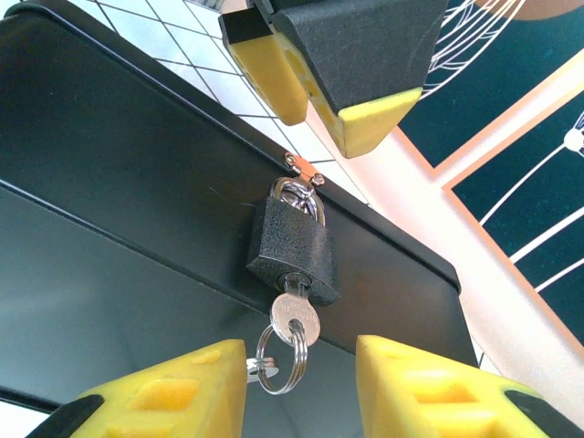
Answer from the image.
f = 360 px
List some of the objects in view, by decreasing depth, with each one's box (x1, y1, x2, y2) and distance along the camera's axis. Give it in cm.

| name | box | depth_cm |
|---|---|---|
| black padlock | [247, 190, 339, 306] | 12.0 |
| silver key | [270, 275, 320, 346] | 11.1 |
| black metal box | [0, 0, 476, 437] | 10.9 |

